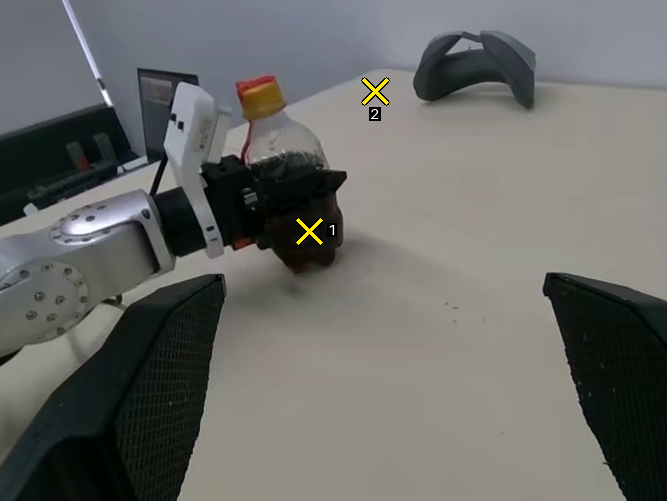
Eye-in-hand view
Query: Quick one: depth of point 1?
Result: 36.6 cm
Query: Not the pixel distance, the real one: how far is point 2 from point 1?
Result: 48.5 cm
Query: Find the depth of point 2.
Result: 77.9 cm
